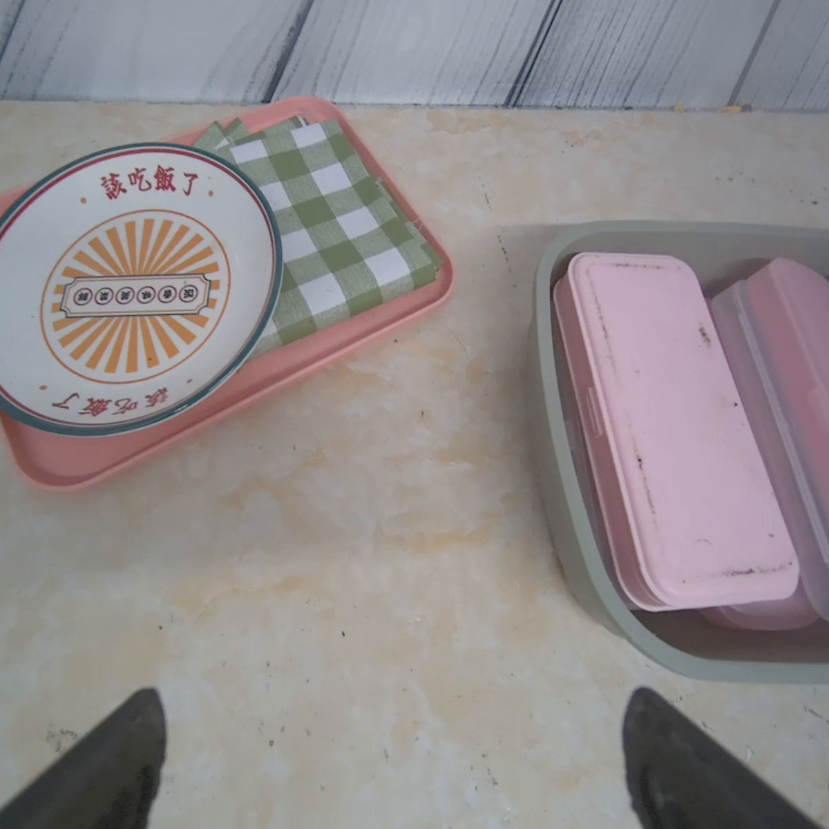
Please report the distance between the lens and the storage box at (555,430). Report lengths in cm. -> 24.0 centimetres, roughly.
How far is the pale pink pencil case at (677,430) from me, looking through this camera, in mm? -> About 254 millimetres.
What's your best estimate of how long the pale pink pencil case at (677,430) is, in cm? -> 19.6 centimetres end to end.
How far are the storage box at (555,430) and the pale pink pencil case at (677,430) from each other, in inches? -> Straight line: 2.9 inches.
